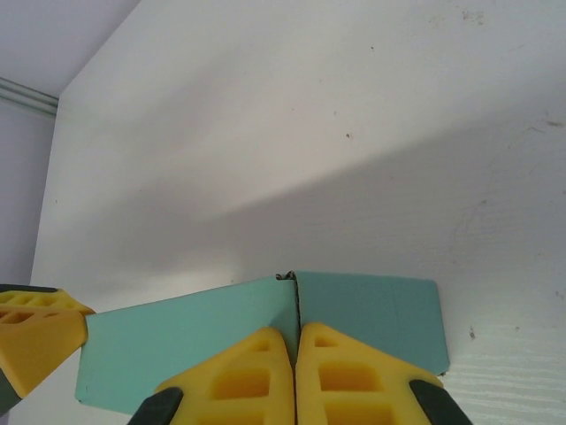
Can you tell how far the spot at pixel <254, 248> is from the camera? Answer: 24.9 centimetres
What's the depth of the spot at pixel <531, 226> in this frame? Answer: 14.2 centimetres
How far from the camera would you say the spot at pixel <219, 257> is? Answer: 27.3 centimetres
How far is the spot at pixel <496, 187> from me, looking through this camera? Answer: 15.3 centimetres
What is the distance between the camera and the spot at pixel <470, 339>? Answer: 14.9 centimetres
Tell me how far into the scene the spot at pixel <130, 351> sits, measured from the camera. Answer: 14.5 centimetres
